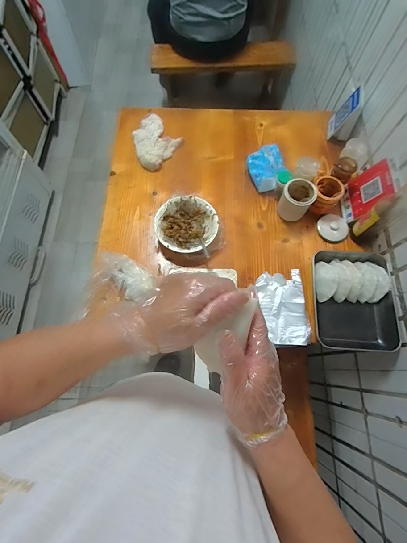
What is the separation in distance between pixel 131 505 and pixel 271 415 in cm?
14.7

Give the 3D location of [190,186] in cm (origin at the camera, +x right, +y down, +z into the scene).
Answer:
(-4.1, -26.1, 83.8)

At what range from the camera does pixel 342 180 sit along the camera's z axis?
0.761m

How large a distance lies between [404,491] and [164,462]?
726 mm

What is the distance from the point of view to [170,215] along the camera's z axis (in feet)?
2.553

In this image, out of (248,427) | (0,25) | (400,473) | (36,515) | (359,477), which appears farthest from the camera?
(0,25)

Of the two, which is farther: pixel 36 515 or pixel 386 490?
pixel 386 490

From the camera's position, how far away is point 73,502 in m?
0.204

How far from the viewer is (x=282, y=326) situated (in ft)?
2.289

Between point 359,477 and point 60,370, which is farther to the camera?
point 359,477

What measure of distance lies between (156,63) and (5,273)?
1.313 metres

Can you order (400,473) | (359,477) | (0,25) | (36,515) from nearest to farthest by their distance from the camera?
(36,515) → (400,473) → (359,477) → (0,25)

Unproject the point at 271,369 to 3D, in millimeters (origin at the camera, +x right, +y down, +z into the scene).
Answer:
(71, 103, 286)

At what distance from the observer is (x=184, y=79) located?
2.026m

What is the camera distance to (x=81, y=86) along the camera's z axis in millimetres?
1983

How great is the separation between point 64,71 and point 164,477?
2.417 meters

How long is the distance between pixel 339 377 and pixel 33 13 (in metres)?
2.394

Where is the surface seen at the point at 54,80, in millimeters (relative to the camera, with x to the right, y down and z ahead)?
(-991, -1269, 1805)

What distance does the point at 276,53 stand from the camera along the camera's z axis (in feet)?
4.992

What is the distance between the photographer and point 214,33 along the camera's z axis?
1.327m

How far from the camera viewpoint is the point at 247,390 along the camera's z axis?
272 mm

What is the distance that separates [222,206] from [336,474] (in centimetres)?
98.5

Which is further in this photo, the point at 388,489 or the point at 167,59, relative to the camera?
the point at 167,59
